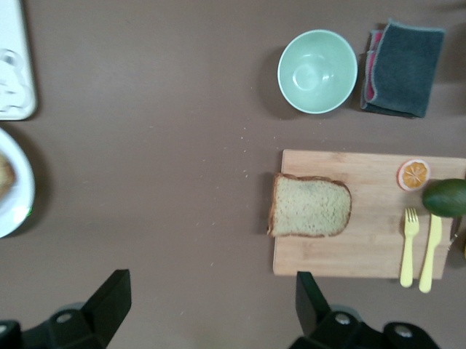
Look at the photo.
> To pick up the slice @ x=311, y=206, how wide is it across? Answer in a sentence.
I'd estimate 140 millimeters.
